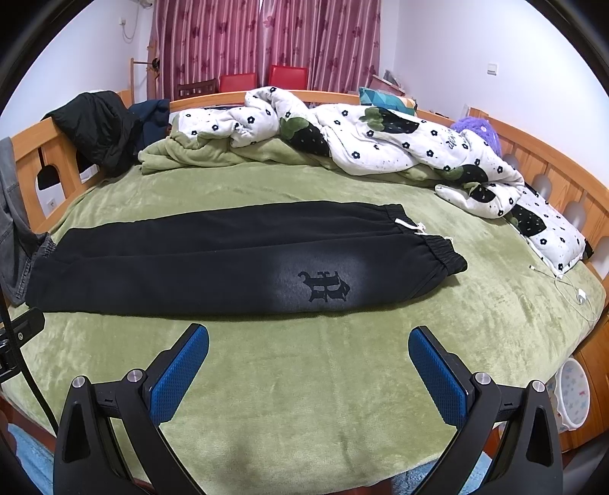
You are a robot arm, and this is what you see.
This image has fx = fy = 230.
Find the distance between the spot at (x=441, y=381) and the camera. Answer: 7.1 cm
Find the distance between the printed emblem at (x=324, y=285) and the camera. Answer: 33.8 cm
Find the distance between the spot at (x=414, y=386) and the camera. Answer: 24.7 cm
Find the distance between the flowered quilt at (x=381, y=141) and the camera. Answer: 69.9 cm
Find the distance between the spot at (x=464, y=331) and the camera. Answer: 30.4 cm
